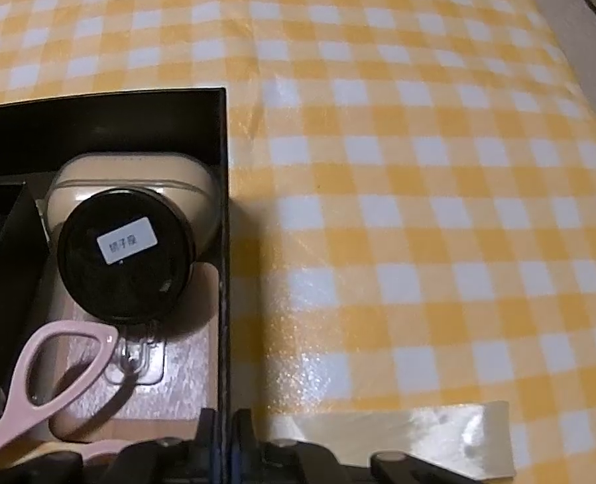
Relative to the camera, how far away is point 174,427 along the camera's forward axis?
160 mm

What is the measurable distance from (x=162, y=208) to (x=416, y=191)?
135 mm

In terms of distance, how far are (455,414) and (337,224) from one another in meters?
0.101

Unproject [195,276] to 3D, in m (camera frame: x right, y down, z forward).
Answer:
(-0.040, 0.013, 0.190)

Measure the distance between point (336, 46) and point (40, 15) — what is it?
203mm

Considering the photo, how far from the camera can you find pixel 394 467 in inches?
3.30

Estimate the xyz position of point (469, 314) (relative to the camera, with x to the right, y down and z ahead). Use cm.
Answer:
(7.9, 3.1, 21.5)

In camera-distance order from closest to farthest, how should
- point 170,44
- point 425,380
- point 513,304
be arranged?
point 425,380 → point 513,304 → point 170,44

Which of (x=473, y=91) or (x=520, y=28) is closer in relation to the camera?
(x=473, y=91)

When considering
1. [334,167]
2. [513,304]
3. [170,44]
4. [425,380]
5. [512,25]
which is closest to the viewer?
[425,380]

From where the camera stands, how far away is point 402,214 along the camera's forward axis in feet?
0.780

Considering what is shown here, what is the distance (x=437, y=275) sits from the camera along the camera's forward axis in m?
0.223

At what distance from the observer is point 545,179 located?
0.860 feet

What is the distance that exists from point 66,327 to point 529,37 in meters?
0.370

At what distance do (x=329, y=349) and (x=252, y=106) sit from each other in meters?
0.136

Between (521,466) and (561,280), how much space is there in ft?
0.326

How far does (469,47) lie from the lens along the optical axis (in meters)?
0.310

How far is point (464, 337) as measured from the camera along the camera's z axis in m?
0.209

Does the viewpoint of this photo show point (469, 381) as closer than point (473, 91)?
Yes

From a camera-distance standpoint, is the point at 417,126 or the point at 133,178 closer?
the point at 133,178

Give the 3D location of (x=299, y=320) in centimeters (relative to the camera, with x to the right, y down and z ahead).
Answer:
(0.1, 3.3, 20.4)

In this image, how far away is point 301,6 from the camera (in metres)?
0.305

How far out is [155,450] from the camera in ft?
0.281
